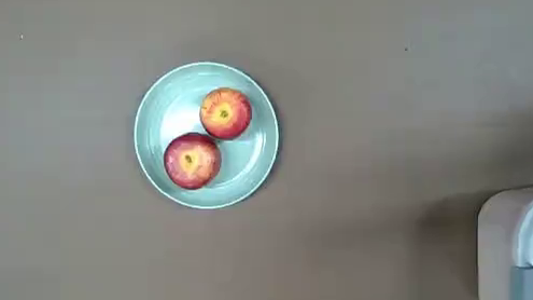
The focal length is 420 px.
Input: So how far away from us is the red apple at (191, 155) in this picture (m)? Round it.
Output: 0.54 metres from the camera.
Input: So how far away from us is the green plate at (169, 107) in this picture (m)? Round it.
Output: 0.59 metres from the camera.
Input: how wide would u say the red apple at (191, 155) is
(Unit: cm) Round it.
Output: Probably around 7 centimetres.
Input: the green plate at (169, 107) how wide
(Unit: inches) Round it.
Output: roughly 8 inches
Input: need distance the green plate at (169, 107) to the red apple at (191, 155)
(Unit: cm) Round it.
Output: I'd say 10 centimetres.
